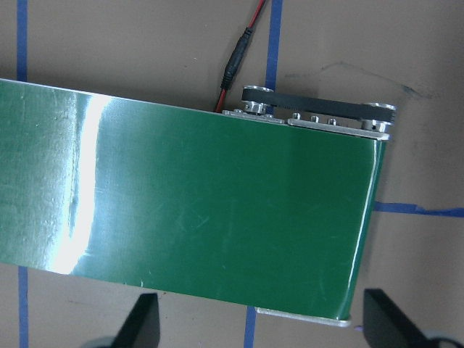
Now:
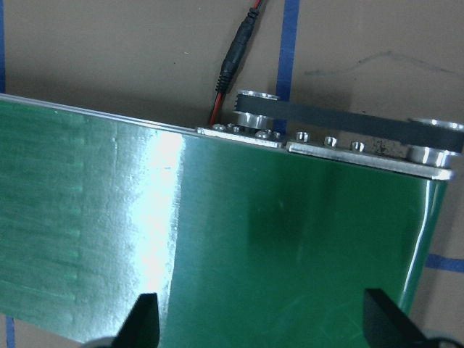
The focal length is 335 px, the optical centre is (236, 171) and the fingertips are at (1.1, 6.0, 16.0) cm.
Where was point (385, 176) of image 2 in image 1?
[350, 139]
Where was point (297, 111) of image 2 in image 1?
[288, 99]
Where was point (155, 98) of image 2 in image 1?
[169, 93]
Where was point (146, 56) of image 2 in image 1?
[161, 60]
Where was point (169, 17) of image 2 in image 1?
[180, 30]
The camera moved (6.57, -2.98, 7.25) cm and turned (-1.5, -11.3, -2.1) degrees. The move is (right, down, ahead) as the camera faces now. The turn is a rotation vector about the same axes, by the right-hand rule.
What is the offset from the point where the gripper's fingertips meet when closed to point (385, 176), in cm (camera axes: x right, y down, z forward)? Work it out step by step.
Same point in image 1: (350, 139)
Lens distortion: small
With the camera's turn undone = (350, 139) rotated by (1.5, 11.3, 2.1) degrees = (432, 133)
Parallax in x = 432 − 385 = 47 px
Pixels from centre = 432 − 236 = 196 px
Depth = (focal length × move right − pixels from centre × move ahead) ÷ parallax = (335 × 6.57 − 196 × 7.25) ÷ 47 = (2200.95 − 1421) ÷ 47 = 779.95 ÷ 47 = 16.6 cm
Right of the camera = (x − centre x) × depth ÷ focal length = (385 − 236) × 16.6 ÷ 335 = 7.4 cm
Down from the camera = (y − centre y) × depth ÷ focal length = (176 − 171) × 16.6 ÷ 335 = 0.2 cm
From the fingertips = (right, down, depth) − fingertips = (7.4, 0.2, 16.6) − (1.1, 6.0, 16.0) = (6.3, -5.8, 0.6) cm
If I closed now, would that point be between the fingertips? no
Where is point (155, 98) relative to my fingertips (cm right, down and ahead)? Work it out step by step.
Same point in image 1: (169, 93)
Lens distortion: small
With the camera's turn undone = (169, 93) rotated by (1.5, 11.3, 2.1) degrees = (239, 84)
Parallax in x = 239 − 155 = 84 px
Pixels from centre = 239 − 236 = 3 px
Depth = (focal length × move right − pixels from centre × move ahead) ÷ parallax = (335 × 6.57 − 3 × 7.25) ÷ 84 = (2200.95 − 21.75) ÷ 84 = 2179.2 ÷ 84 = 25.9 cm
Right of the camera = (x − centre x) × depth ÷ focal length = (155 − 236) × 25.9 ÷ 335 = -6.3 cm
Down from the camera = (y − centre y) × depth ÷ focal length = (98 − 171) × 25.9 ÷ 335 = -5.6 cm
From the fingertips = (right, down, depth) − fingertips = (-6.3, -5.6, 25.9) − (1.1, 6.0, 16.0) = (-7.4, -11.6, 9.9) cm
If I closed now, would that point be between the fingertips? no
